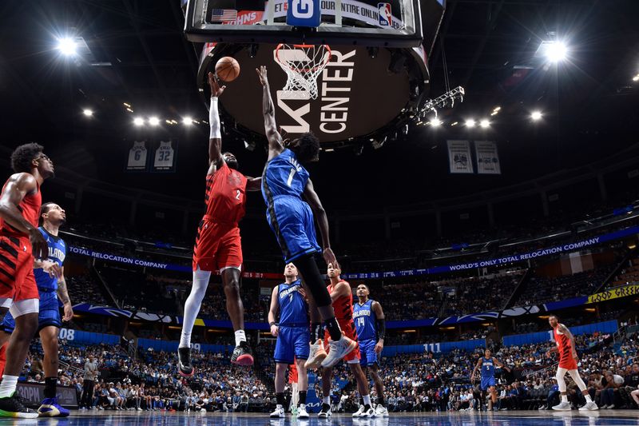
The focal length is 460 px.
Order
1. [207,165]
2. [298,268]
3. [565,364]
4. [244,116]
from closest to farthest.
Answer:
[298,268]
[565,364]
[244,116]
[207,165]

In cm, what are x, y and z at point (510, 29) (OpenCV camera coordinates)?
(759, -726, 1827)

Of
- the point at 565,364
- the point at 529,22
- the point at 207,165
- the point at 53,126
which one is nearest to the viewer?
the point at 565,364

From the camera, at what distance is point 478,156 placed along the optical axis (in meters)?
24.9

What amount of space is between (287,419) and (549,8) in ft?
58.5

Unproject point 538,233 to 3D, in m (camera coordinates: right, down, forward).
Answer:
(15.67, 1.48, 32.91)

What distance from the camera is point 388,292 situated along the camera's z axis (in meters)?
37.8

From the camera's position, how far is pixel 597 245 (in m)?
31.1

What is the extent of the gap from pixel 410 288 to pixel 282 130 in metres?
27.5

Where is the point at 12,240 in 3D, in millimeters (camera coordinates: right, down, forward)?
(-2681, 244, 4020)

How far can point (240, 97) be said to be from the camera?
13398 mm

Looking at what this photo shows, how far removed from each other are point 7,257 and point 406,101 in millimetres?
11626

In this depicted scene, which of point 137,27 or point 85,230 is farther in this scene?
point 85,230

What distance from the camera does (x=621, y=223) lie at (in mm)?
29391

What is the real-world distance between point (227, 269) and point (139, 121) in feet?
73.5

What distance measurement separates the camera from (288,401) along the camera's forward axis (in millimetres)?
17938

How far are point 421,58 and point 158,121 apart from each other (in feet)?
56.4

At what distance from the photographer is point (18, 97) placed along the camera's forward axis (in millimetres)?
22906

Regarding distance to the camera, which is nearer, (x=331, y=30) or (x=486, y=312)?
(x=331, y=30)

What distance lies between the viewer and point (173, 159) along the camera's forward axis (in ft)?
80.1

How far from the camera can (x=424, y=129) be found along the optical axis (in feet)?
83.1

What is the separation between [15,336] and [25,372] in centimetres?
1441

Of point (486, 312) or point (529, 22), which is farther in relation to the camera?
point (486, 312)
